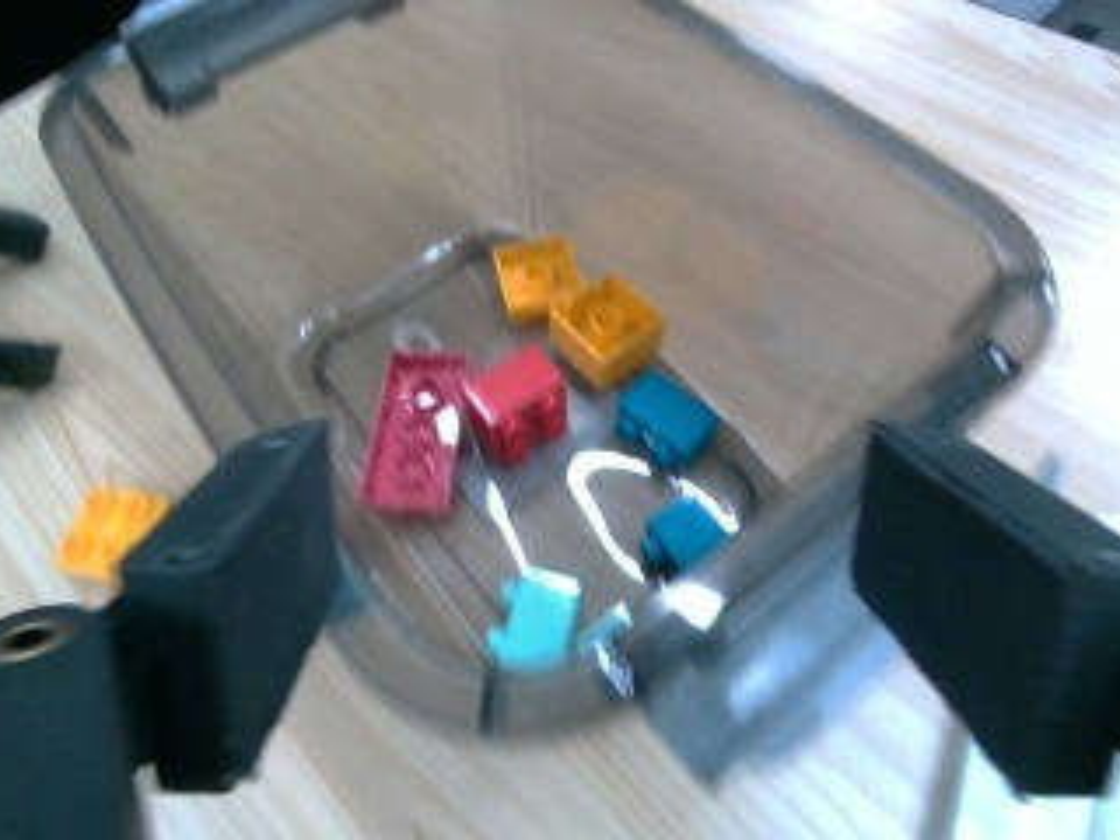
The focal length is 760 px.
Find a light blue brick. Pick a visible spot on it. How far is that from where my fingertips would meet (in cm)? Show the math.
Where the fingertips would meet: at (593, 478), depth ~ 11.2 cm
Light blue brick: at (540, 628), depth ~ 23.2 cm
Ahead = object depth - fingertip depth = 23.2 - 11.2 = 12.0 cm
Right of the fingertips ~ -0.6 cm
Down from the fingertips ~ 5.5 cm
Total distance = sqrt(ahead**2 + right**2 + down**2) = sqrt(12.0**2 + (-0.6)**2 + 5.5**2) = 13.2 cm
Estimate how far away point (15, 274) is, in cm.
36.3
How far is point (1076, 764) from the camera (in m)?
0.068
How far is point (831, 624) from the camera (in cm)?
13.7
